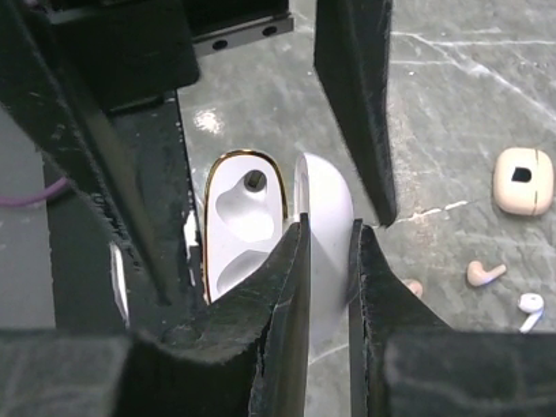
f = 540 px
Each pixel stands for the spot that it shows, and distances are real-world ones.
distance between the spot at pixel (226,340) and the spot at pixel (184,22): 0.130 m
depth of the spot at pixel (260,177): 0.156 m
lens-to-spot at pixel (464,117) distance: 0.434 m
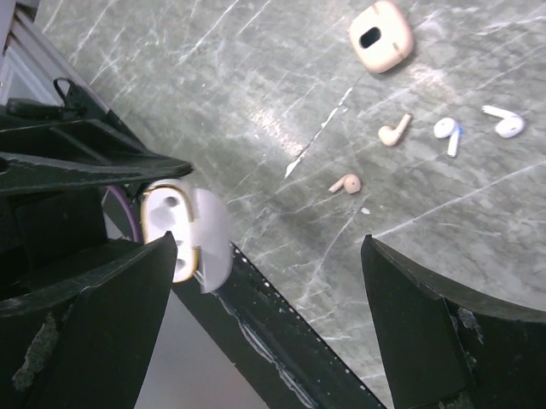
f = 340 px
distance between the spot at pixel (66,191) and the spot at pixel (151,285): 0.116 m
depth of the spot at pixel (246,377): 0.401 m
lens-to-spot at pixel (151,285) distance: 0.121 m
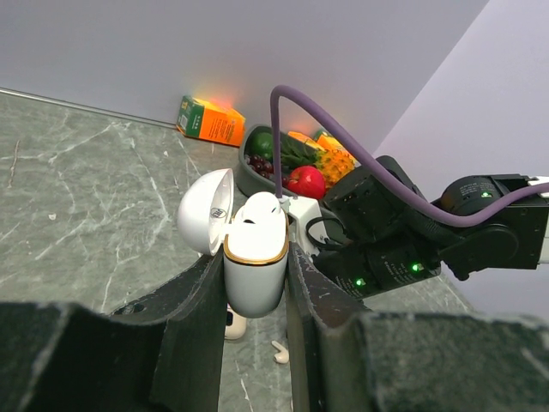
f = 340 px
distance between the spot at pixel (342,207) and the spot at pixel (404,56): 0.712 m
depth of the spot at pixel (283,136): 0.785 m
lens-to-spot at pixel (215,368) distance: 0.110 m
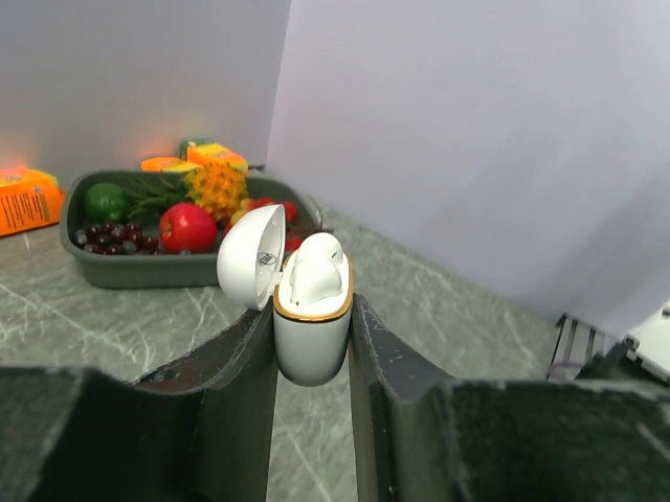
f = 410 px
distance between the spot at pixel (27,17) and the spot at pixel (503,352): 0.784 m
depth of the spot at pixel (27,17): 0.523 m
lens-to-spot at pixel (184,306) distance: 0.524 m
